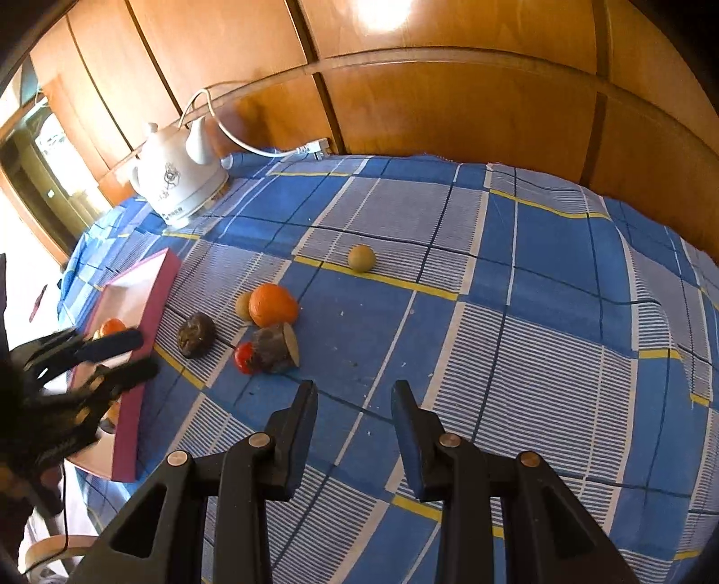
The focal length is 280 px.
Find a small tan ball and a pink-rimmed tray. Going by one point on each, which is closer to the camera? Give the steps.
Small tan ball: pixel (360, 258), depth ≈ 23.6 cm
Pink-rimmed tray: pixel (133, 297), depth ≈ 32.4 cm
Depths: 23.6 < 32.4
Answer: small tan ball
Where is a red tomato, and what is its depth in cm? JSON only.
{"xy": [243, 353], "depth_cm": 20.1}
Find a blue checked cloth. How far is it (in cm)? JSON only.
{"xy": [552, 321], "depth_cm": 17.8}
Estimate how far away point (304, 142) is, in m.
0.412
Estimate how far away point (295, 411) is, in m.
0.092
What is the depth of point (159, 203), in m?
0.353
